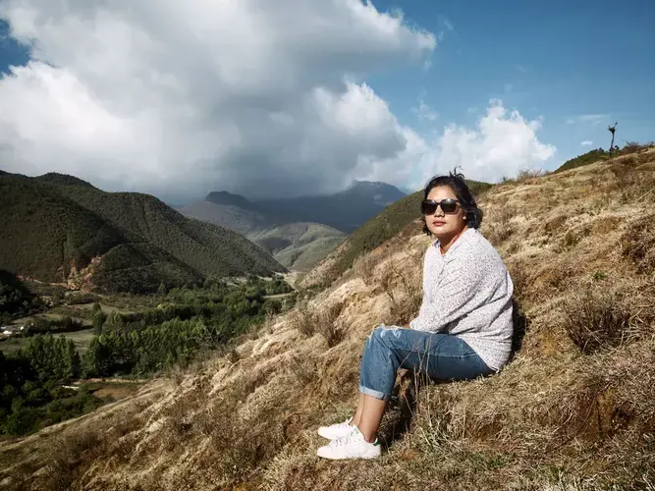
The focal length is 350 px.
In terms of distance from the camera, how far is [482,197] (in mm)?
14792

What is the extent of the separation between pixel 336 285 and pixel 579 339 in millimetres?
8477

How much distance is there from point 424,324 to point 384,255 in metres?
9.12

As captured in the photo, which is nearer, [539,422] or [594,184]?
[539,422]

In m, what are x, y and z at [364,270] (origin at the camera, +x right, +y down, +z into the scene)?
(1.05, 0.72, 9.85)

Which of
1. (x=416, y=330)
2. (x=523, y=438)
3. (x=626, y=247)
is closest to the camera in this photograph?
(x=523, y=438)

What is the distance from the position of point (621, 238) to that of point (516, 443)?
3615mm

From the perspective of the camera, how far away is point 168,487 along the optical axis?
459cm

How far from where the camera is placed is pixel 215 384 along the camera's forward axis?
8.28 metres

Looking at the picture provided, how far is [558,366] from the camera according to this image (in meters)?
3.02

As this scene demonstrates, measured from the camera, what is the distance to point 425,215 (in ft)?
11.7

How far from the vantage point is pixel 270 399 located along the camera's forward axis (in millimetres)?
5410

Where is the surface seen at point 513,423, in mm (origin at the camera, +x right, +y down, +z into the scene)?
(1397, 1345, 2636)

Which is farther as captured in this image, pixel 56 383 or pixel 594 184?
pixel 56 383

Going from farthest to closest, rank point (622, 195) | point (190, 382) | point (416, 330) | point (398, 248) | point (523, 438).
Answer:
point (398, 248) → point (190, 382) → point (622, 195) → point (416, 330) → point (523, 438)

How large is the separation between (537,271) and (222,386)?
656 centimetres

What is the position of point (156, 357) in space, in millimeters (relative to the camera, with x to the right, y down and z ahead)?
(-37527, 24745, 76268)

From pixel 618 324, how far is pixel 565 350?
48 cm

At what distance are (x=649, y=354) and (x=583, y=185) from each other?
10.4 m

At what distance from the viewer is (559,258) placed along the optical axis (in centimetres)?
508

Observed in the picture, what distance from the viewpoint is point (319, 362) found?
5.68 meters

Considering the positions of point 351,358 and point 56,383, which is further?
point 56,383

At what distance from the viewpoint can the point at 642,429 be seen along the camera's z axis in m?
2.15
